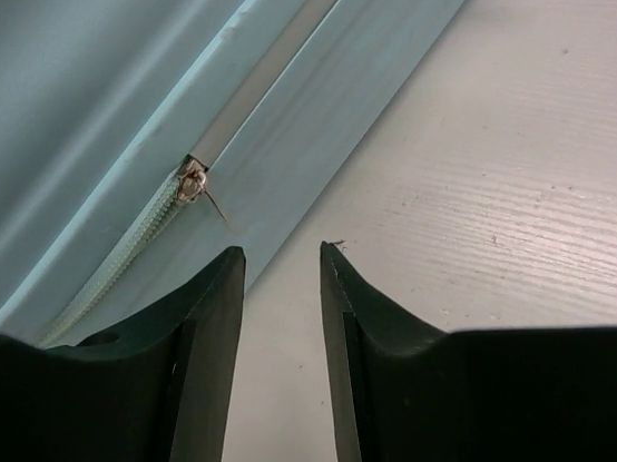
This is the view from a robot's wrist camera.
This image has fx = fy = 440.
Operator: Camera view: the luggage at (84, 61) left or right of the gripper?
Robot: Left.
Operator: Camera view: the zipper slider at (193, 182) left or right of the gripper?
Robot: Left.
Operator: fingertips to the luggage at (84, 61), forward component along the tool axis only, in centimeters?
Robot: 1.6 cm.
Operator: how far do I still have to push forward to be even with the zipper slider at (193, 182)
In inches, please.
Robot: 0.6 in.
